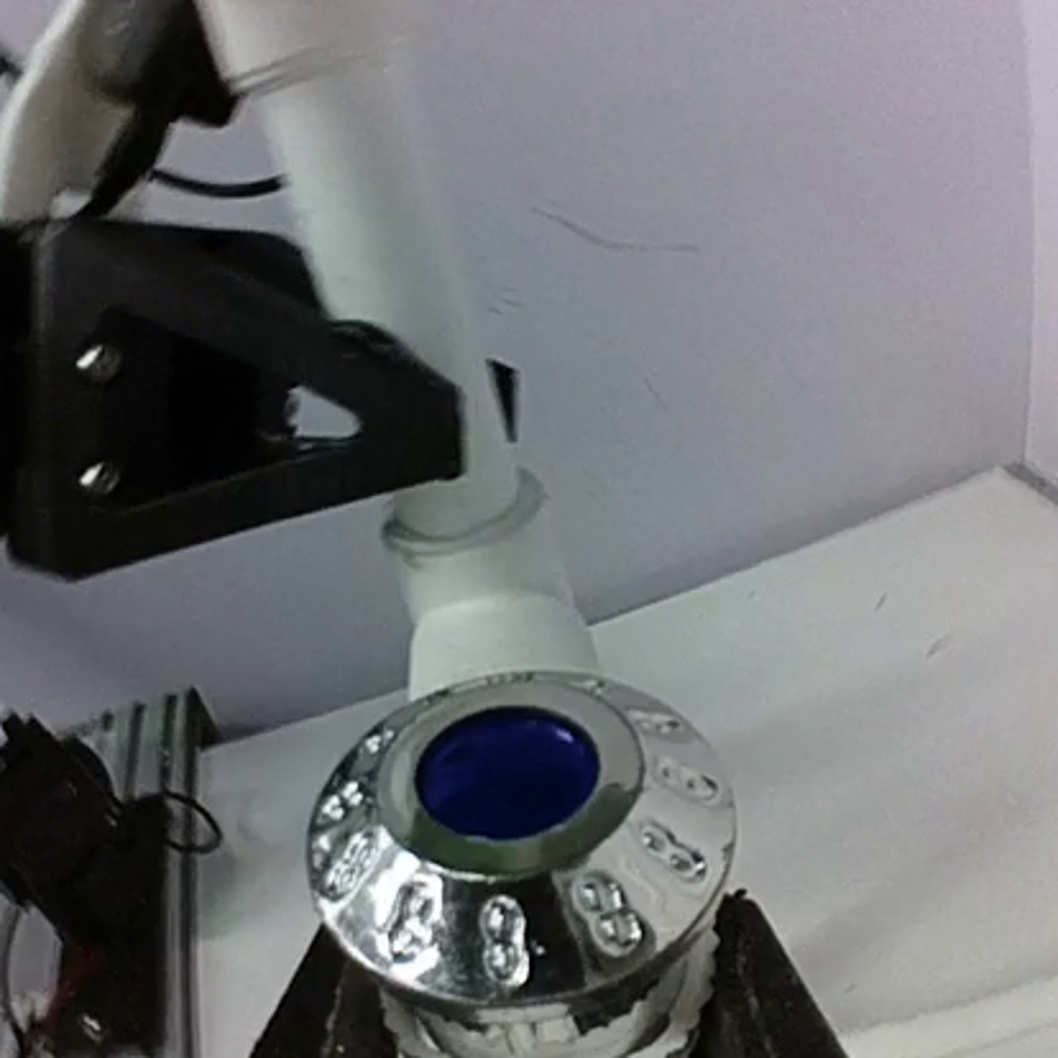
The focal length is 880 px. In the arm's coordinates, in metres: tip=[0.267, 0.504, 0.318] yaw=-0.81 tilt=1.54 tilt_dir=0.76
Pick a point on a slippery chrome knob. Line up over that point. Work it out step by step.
Slippery chrome knob: at (520, 808)
Spot straight below the gripper: (558, 942)
Gap right in the picture ≈ 0.003 m
Gap up in the picture ≈ -0.006 m (as if seen from straight overhead; perspective puts the point's pixel above the landing spot)
Picture right, in the arm's axes = (cos(yaw), sin(yaw)) = (cos(-0.81), sin(-0.81)) = (0.689, -0.724)
Picture up, in the arm's axes = (-sin(yaw), cos(yaw)) = (0.724, 0.689)
Move = gap right × picture right + gap up × picture up = 0.003 × (0.689, -0.724) + (-0.006) × (0.724, 0.689) = (-0.002, -0.006) m
New position = tip + move = (0.267, 0.504) + (-0.002, -0.006) = (0.265, 0.498) m
Length of the move = √((-0.002)² + (-0.006)²) = 0.006 m
Lined up to begin with (within 0.02 m)? 0.006 < 0.02, so yes
